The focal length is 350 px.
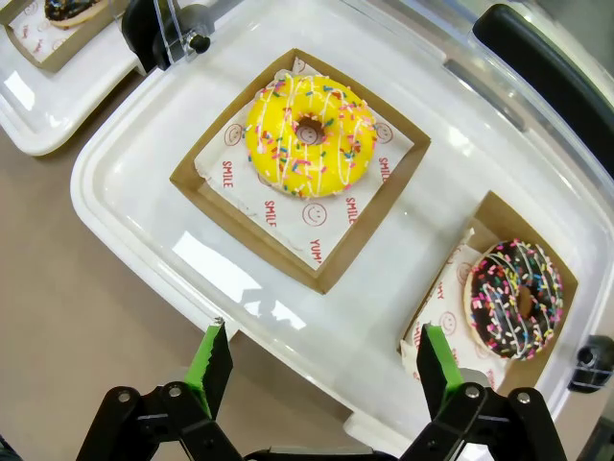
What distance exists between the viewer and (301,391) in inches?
9.49

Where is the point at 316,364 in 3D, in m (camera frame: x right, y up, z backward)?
(0.006, -0.088, -0.234)

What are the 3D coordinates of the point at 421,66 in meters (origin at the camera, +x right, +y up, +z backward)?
(0.108, 0.162, -0.289)

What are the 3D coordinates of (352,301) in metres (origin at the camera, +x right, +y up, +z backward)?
(0.033, -0.045, -0.249)

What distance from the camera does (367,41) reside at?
28.8 centimetres

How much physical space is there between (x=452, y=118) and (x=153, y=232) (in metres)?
0.269

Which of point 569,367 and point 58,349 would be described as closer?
point 58,349

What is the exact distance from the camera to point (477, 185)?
27.6cm

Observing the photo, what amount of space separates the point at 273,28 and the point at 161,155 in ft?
0.509

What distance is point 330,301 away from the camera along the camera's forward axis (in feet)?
0.810

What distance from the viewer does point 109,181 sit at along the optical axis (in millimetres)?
232

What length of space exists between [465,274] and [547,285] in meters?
0.070

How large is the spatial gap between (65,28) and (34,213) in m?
0.200

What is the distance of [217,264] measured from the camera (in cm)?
23.9

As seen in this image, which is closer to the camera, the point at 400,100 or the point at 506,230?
the point at 506,230

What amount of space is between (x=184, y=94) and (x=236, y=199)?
0.323 feet

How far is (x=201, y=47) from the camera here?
224 millimetres

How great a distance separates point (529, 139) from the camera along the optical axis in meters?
0.281

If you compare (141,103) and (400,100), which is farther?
(400,100)

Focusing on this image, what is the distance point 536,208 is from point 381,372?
21.0 cm

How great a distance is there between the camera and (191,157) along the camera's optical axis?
0.226 metres
